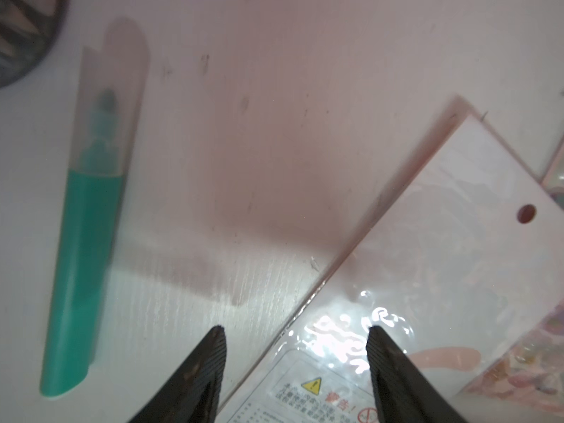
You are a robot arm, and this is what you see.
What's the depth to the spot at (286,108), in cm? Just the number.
8.8
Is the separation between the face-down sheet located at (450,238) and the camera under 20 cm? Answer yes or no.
Yes
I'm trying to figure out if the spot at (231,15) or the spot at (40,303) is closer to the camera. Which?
spot at (231,15)
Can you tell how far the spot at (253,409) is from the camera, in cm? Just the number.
13.0
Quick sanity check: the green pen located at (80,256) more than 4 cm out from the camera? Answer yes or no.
Yes
